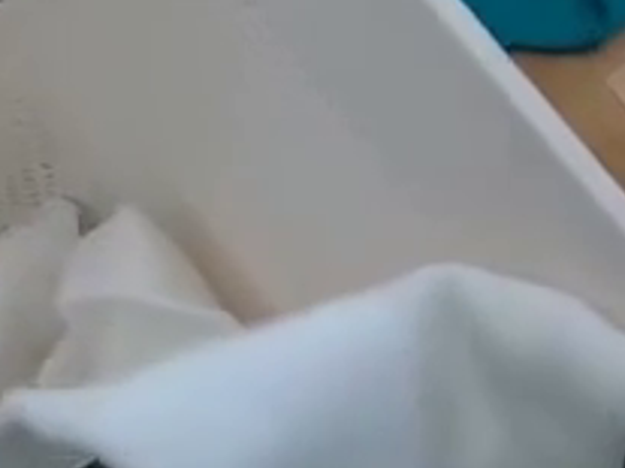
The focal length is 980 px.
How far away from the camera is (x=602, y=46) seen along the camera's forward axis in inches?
15.54

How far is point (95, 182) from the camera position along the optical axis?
26.3cm

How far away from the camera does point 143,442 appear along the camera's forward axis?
0.096m

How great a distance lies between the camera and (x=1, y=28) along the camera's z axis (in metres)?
0.218

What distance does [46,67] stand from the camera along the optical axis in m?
0.233

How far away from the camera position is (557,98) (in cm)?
38.0

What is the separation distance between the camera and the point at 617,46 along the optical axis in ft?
1.299
